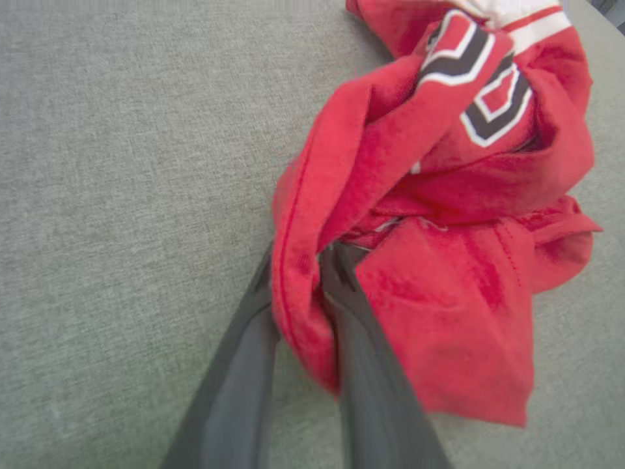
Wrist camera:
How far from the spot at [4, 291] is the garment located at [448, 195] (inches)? 6.2 inches
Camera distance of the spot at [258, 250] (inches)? 5.0 inches
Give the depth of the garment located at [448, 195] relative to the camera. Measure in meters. 0.119 meters
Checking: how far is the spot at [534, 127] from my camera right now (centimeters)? 11.6 centimeters
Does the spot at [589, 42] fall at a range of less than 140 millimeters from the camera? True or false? false
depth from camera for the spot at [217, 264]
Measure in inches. 4.8 inches
